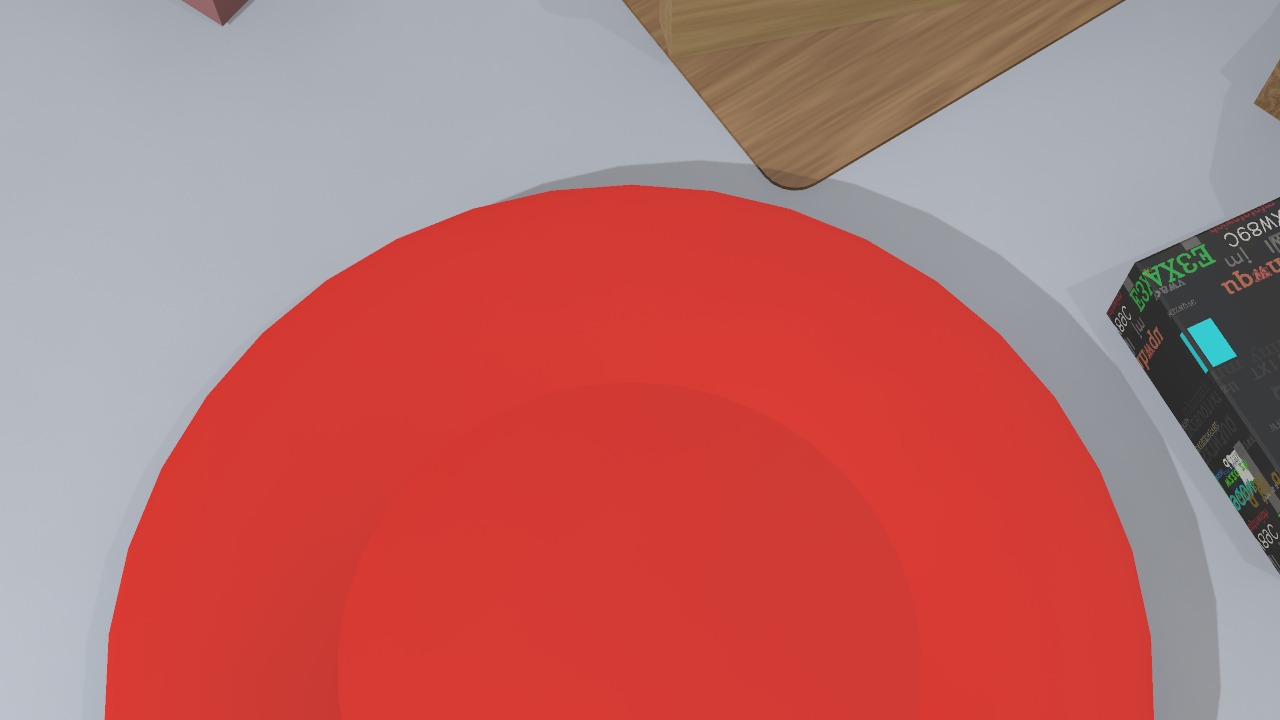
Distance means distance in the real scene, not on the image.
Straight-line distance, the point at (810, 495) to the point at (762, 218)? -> 8 centimetres
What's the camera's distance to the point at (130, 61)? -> 49 centimetres
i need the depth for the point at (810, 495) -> 43 centimetres
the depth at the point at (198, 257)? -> 46 centimetres
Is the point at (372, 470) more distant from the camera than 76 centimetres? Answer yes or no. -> no
